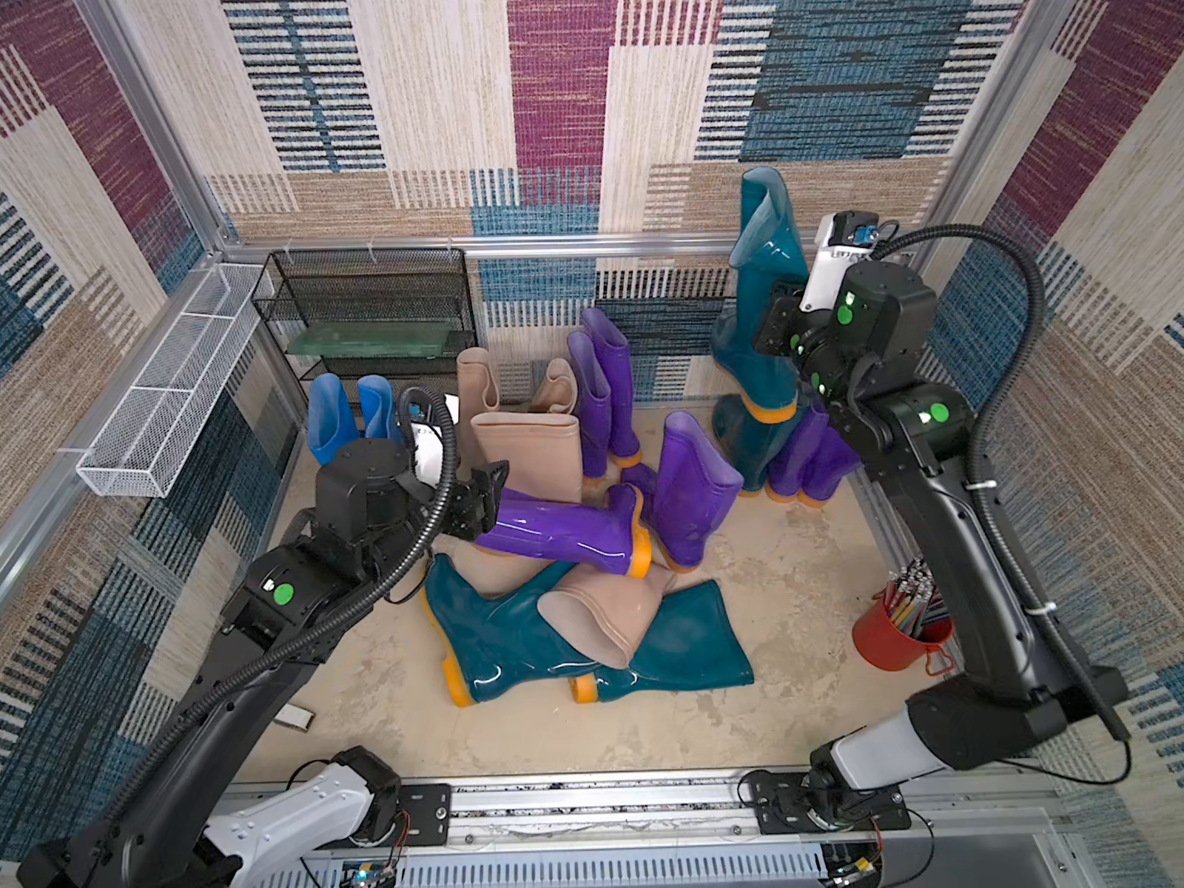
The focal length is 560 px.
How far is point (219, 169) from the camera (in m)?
0.864
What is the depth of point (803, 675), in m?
0.866
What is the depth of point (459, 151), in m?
0.850
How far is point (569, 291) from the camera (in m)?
1.057
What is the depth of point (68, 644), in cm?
65.8
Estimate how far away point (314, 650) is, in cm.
41.3
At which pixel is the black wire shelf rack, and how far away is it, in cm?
(404, 317), 109.5 cm
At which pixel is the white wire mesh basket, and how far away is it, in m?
(143, 442), 0.723 m
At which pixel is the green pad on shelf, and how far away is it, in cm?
(328, 338), 100.0 cm
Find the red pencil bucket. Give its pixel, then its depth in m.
(873, 629), 0.916 m
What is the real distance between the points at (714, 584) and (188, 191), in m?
1.033
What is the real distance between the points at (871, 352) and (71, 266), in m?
0.874
